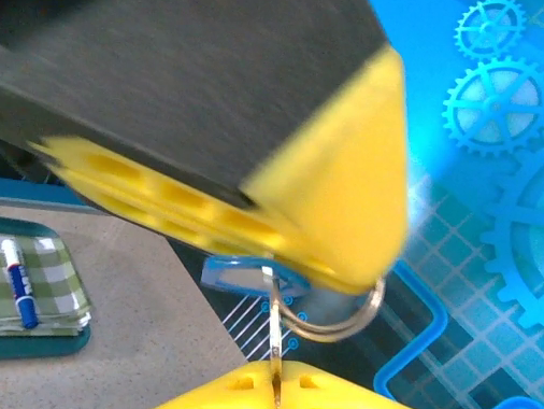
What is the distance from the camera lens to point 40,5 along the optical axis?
6.0 centimetres

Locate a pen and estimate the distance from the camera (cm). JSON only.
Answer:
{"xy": [18, 296], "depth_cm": 47.3}

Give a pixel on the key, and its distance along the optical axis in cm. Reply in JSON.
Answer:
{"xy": [249, 277], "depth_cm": 8.9}

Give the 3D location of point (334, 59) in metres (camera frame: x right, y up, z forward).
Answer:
(0.009, 0.021, 0.062)

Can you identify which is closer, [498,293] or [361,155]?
[361,155]

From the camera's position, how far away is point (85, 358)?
1.600 feet

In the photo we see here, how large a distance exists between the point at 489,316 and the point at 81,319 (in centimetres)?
50.1

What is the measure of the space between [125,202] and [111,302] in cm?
55.8

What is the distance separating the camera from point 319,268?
7.2 centimetres

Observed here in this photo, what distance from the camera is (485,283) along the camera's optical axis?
1.673 ft

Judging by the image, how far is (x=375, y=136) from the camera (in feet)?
0.21

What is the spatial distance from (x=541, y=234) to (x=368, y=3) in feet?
1.71

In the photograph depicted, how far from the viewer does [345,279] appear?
7.4 centimetres

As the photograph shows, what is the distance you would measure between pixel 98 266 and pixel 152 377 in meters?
0.20

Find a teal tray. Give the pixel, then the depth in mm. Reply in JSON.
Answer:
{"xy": [2, 341], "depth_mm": 435}

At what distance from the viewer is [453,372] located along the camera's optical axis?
514 mm

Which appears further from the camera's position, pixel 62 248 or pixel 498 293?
pixel 62 248

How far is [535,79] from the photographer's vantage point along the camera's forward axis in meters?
0.51

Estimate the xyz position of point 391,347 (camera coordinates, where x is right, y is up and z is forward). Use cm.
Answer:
(16.2, -19.3, 55.8)

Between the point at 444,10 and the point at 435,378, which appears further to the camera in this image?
the point at 444,10

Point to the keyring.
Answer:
[333,335]
